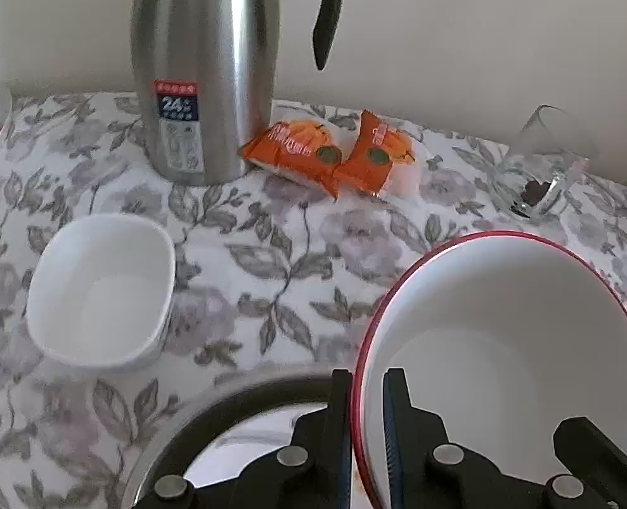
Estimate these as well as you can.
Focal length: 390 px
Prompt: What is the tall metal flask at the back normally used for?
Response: It is normally used for keeping drinks hot or cold and pouring them.

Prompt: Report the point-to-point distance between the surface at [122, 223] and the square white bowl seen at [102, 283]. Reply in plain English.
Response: Approximately 0.068m.

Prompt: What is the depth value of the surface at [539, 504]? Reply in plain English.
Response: Depth: 0.057m.

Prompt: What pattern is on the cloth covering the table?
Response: It has a pattern of flowers and leaves on a white background.

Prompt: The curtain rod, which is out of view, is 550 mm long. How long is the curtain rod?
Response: The curtain rod is 550 mm long.

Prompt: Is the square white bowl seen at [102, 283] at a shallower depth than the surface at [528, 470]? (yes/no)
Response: no

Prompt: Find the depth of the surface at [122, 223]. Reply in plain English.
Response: It's roughly 0.257m from the lens.

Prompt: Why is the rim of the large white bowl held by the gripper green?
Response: The rim of that bowl is red, not green.

